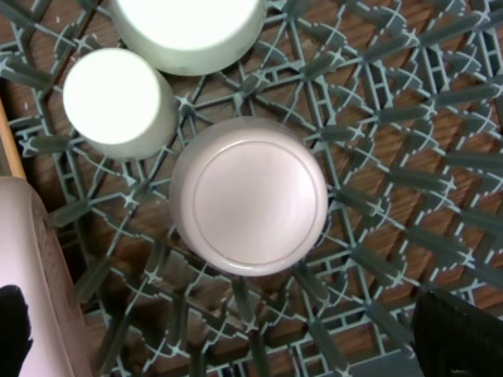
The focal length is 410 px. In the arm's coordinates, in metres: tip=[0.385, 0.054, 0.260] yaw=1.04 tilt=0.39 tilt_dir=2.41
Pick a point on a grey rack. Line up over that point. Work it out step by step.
Grey rack: at (414, 85)
Where the gripper would land: (200, 201)
Offset right in the image ~ 0.182 m
Offset up in the image ~ 0.087 m
Image right, in the arm's axes = (cos(yaw), sin(yaw)) = (cos(1.04), sin(1.04)) = (0.506, 0.862)
Image up, in the arm's axes = (-sin(yaw), cos(yaw)) = (-0.862, 0.506)
Move = offset right * image right + offset up * image up = 0.182 * (0.506, 0.862) + 0.087 * (-0.862, 0.506) = (0.017, 0.201) m
New position = tip + move = (0.385, 0.054) + (0.017, 0.201) = (0.402, 0.255) m
Distance to move = sqrt(0.017**2 + 0.201**2) = 0.202 m
Lined up before the move (within 0.02 m)? 0.202 >= 0.02, so no
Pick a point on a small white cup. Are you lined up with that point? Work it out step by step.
Small white cup: at (116, 92)
Where the gripper would land: (200, 201)
Offset right in the image ~ -0.049 m
Offset up in the image ~ 0.066 m
Image right, in the arm's axes = (cos(yaw), sin(yaw)) = (cos(1.04), sin(1.04)) = (0.506, 0.862)
Image up, in the arm's axes = (-sin(yaw), cos(yaw)) = (-0.862, 0.506)
Move = offset right * image right + offset up * image up = -0.049 * (0.506, 0.862) + 0.066 * (-0.862, 0.506) = (-0.082, -0.009) m
New position = tip + move = (0.385, 0.054) + (-0.082, -0.009) = (0.303, 0.045) m
Distance to move = sqrt((-0.082)**2 + (-0.009)**2) = 0.082 m
Lined up (within 0.02 m)? 0.082 >= 0.02, so no
